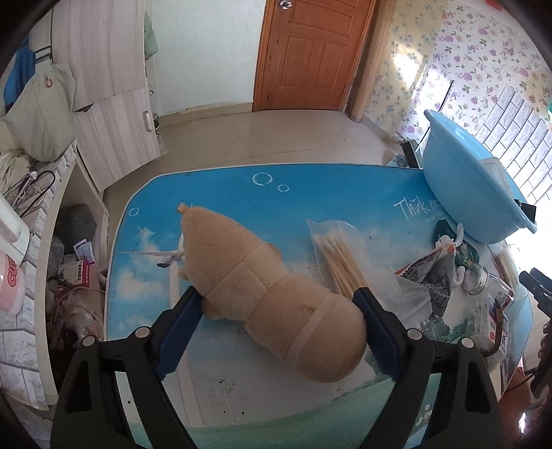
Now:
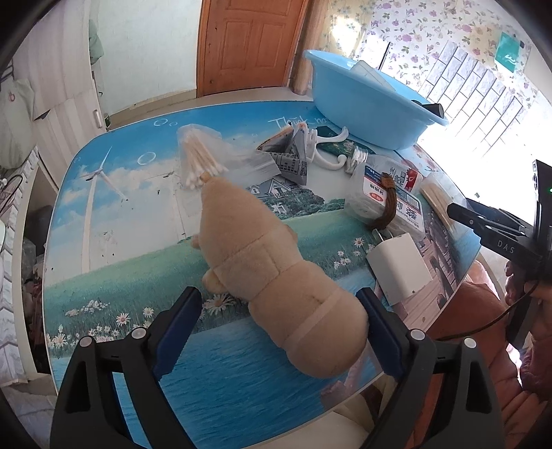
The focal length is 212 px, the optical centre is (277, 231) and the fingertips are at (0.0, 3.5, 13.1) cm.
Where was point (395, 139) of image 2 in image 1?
[493, 237]
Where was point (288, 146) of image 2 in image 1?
[437, 272]
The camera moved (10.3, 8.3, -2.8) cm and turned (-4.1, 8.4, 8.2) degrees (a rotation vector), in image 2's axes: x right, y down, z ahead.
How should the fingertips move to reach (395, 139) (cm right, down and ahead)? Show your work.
Match in image 1: (493, 237)
Lens distortion: too large to triangulate
Depth by eye ~ 24.2 cm
Right of the camera ~ 16.5 cm
Down from the camera ~ -12.8 cm
Offset = (right, down, depth) - fingertips = (16.5, -12.8, 24.2) - (0.0, 3.5, 13.1) = (16.5, -16.3, 11.1) cm
Between the fingers? no
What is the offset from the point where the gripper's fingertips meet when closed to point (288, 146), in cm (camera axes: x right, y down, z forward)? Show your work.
Match in image 1: (437, 272)
Lens distortion: too large to triangulate
Depth by eye ~ 17.6 cm
Right of the camera ~ 1.0 cm
Down from the camera ~ -7.5 cm
Offset = (right, down, depth) - fingertips = (1.0, -7.5, 17.6) - (0.0, 3.5, 13.1) = (1.0, -11.0, 4.5) cm
Between the fingers? no
